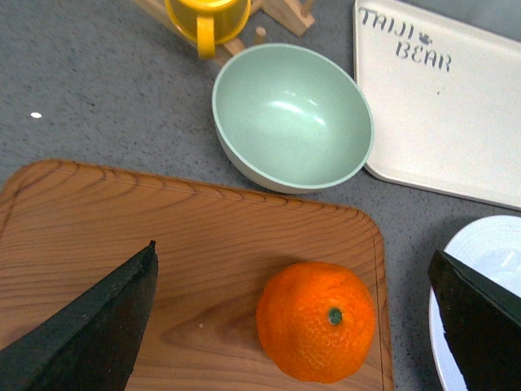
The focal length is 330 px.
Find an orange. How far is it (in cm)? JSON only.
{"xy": [316, 321], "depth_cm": 17.9}
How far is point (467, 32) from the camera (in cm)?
46.8
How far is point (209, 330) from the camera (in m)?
0.227
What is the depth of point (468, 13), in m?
0.472
